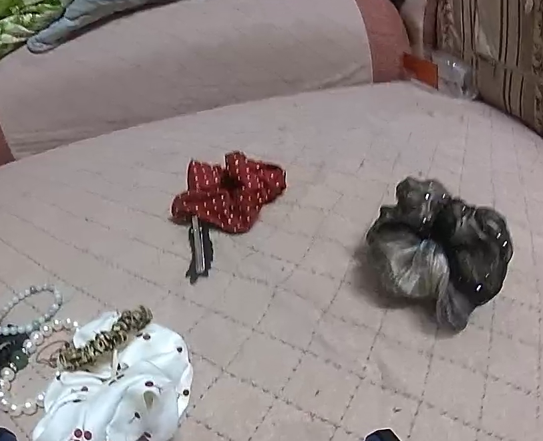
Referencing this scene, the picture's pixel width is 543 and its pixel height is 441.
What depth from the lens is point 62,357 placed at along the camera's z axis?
18.6 cm

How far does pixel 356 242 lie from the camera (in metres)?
0.304

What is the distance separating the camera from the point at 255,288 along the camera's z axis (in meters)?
0.269

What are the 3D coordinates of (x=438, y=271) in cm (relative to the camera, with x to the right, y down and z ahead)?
(9.8, 2.5, 22.5)

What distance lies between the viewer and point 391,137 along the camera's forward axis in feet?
1.522

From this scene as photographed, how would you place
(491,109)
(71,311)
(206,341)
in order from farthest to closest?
(491,109) > (71,311) > (206,341)

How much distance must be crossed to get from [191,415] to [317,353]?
0.255 feet

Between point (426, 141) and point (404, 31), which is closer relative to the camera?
point (426, 141)

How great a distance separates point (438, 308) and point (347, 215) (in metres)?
0.129

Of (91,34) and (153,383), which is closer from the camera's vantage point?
(153,383)

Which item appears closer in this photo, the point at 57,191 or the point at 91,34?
the point at 57,191

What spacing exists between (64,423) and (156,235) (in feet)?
0.668

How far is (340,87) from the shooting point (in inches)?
26.80

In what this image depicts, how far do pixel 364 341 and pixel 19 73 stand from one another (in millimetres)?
654

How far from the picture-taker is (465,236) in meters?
0.222

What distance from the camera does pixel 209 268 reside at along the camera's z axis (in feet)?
0.952

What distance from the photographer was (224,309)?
0.256 metres

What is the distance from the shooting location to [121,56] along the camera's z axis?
0.588 meters

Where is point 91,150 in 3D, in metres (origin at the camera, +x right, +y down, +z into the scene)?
(-0.243, -0.106, 0.529)

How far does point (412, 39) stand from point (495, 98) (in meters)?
0.203

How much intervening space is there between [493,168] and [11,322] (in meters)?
0.479

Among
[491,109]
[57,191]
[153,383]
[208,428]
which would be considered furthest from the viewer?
[491,109]

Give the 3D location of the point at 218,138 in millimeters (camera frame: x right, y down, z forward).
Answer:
(-62, -102, 497)
